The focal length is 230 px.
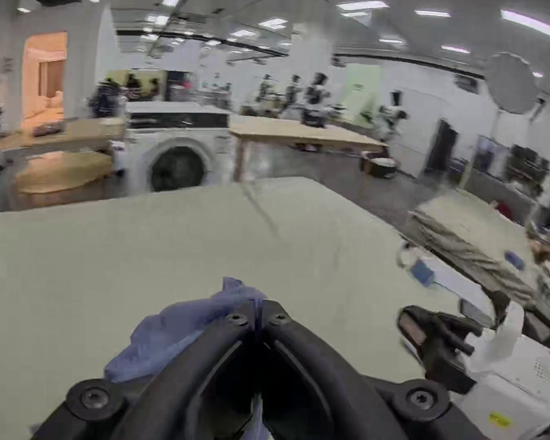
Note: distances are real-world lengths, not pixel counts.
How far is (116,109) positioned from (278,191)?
2112 mm

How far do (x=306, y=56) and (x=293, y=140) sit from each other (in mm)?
5664

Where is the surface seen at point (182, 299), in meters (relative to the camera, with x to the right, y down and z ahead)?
(-0.193, 0.173, 0.454)

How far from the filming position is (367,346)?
44.0 cm

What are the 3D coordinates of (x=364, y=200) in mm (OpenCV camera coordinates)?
(1187, -239, 2942)

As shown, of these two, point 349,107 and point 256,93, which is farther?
point 256,93

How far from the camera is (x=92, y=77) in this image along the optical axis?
11.480 feet

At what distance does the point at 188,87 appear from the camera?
4.565 feet

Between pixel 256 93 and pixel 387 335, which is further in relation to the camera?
pixel 256 93

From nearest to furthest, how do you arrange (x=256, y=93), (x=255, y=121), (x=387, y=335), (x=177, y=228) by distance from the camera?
(x=387, y=335)
(x=177, y=228)
(x=255, y=121)
(x=256, y=93)

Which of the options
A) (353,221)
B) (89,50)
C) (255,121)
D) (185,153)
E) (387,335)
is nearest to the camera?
(387,335)

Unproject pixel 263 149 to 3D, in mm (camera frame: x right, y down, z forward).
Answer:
(-190, -1287, 4080)

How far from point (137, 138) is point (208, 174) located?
48.7 centimetres

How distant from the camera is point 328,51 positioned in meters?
5.567

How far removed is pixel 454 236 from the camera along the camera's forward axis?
4.289 feet

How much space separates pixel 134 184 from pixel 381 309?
1264 mm

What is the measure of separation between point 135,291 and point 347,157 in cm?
492.2

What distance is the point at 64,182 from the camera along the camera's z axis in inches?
38.50

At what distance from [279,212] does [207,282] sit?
1.399 feet

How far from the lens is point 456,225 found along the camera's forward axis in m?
1.416

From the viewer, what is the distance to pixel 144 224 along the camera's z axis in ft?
2.104

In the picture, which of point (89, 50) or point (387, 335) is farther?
point (89, 50)

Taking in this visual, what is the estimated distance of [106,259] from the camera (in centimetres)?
48.0
